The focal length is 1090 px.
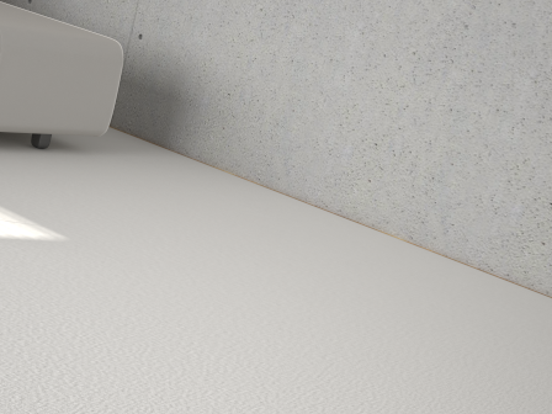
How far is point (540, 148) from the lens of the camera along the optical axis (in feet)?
14.5

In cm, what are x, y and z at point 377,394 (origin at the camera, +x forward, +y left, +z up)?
(281, -26, -48)

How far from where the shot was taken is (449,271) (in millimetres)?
4397

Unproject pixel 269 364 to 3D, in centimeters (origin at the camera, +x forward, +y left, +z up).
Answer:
(285, 2, -41)

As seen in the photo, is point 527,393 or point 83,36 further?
point 83,36

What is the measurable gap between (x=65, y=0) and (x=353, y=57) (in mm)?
1877

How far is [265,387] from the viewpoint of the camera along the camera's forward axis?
8.79 ft

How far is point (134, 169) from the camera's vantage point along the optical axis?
4884 mm

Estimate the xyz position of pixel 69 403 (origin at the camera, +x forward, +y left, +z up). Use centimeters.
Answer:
(234, 43, -41)

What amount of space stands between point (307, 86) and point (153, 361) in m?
2.62

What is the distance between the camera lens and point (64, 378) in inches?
96.8

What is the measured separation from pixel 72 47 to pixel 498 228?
1.95 m

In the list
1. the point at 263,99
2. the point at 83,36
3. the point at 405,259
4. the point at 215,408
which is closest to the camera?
the point at 215,408

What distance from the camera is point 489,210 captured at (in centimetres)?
455

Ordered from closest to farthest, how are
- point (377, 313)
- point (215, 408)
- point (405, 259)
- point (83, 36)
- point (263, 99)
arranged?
point (215, 408)
point (377, 313)
point (405, 259)
point (83, 36)
point (263, 99)

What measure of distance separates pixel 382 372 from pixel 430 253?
5.69ft

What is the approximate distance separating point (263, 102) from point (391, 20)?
0.79 meters

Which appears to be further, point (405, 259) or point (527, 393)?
point (405, 259)

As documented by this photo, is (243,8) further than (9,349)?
Yes

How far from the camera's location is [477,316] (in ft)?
12.5

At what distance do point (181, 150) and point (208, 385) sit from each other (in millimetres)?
3031

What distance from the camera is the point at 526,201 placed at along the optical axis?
445 centimetres

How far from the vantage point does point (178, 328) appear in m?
2.96
